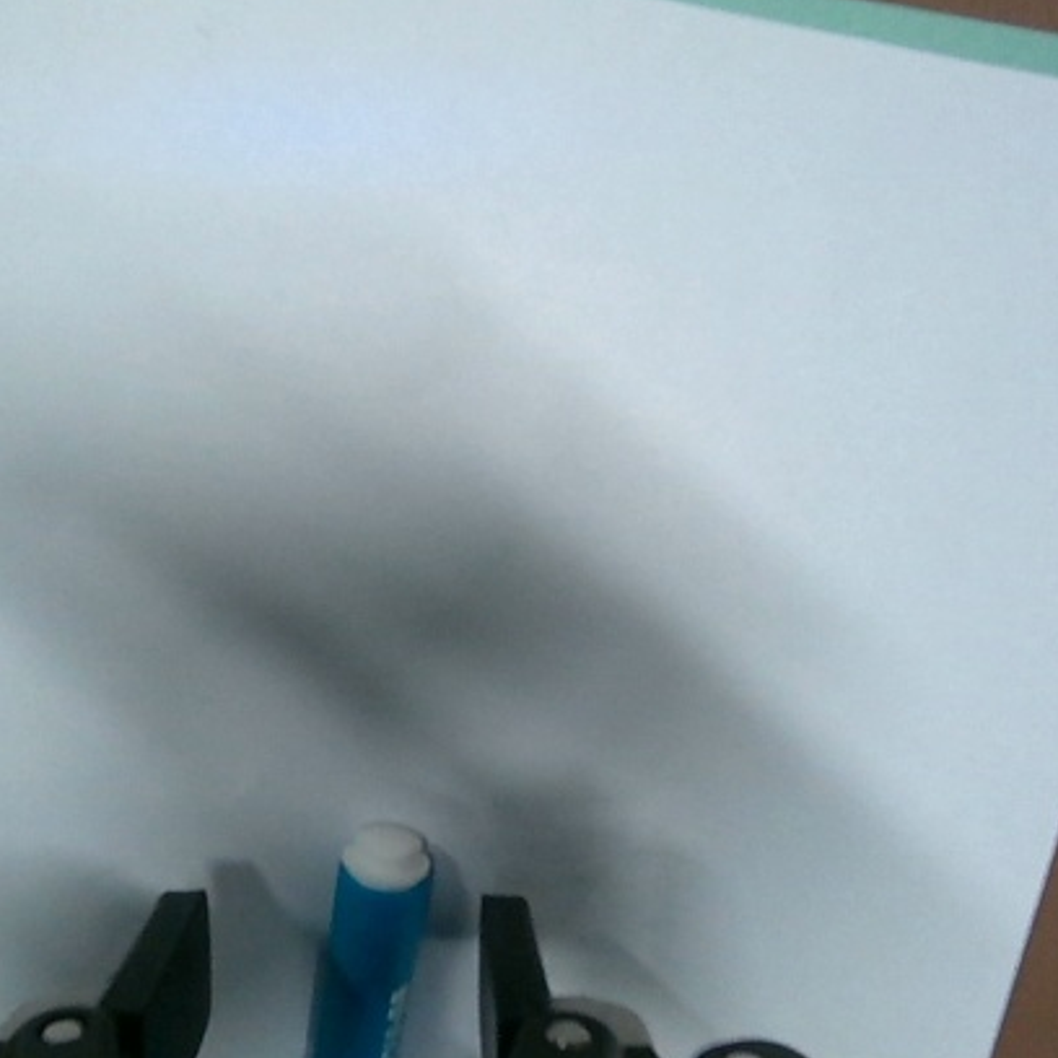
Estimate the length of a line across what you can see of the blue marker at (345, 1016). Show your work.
True size: about 1.5 cm
Endpoints: (313, 1010), (397, 1027)
Apparent size = sqrt((397 - 313)^2 + (1027 - 1010)^2) = 86 px
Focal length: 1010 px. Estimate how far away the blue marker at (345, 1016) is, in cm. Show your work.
Depth = focal length * true size / apparent size = 1010 * 1.5 / 86 = 17.6 cm
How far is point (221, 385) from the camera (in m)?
0.167
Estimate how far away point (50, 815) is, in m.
0.180
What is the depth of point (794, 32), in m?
0.156
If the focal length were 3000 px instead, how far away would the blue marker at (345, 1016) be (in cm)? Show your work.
Depth = focal length * true size / apparent size = 3000 * 1.5 / 86 = 52.3 cm
